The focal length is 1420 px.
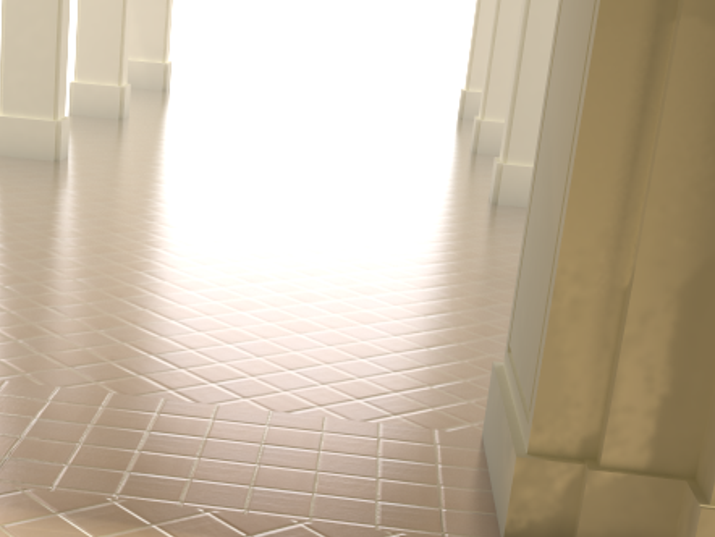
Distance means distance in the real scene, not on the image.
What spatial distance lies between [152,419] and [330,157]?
33.3ft

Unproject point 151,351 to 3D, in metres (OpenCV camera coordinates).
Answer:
(-1.27, 0.51, 8.63)

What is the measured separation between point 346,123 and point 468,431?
13213 mm

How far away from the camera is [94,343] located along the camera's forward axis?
8.67m

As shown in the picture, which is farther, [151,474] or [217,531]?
[151,474]

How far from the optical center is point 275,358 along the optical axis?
28.8ft

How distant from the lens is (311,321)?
975 cm

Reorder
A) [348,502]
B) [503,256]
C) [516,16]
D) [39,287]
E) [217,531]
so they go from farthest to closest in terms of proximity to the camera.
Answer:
[516,16] > [503,256] > [39,287] > [348,502] > [217,531]

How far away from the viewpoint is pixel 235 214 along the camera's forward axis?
13231 millimetres

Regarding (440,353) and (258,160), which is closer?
(440,353)

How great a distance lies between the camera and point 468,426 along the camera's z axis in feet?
25.9

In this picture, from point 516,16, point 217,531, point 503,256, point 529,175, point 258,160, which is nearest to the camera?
point 217,531

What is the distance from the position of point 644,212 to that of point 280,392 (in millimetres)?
2851

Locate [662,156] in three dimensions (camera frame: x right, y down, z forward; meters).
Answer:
(1.20, -0.44, 5.89)

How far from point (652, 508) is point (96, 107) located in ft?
45.6

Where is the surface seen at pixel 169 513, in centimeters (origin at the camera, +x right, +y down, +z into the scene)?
(-84, 109, 622)

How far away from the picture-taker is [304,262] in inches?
454

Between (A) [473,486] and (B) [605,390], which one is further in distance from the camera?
(A) [473,486]

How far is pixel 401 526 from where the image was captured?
21.0ft

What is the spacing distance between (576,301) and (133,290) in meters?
4.68

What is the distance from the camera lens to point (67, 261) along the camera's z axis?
10734mm

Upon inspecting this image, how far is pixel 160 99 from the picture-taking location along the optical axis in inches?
846

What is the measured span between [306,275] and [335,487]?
444 centimetres
